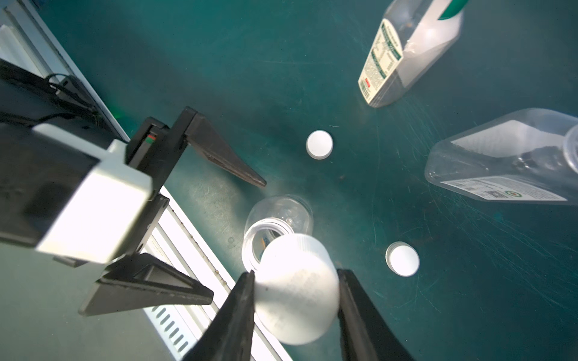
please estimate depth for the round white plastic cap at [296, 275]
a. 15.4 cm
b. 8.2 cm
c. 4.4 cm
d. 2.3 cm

b

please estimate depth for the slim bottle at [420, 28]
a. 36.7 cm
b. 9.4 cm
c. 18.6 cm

c

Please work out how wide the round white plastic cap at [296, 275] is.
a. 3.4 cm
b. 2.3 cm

a

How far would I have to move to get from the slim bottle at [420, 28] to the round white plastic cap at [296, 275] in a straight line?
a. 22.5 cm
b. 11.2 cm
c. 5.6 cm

a

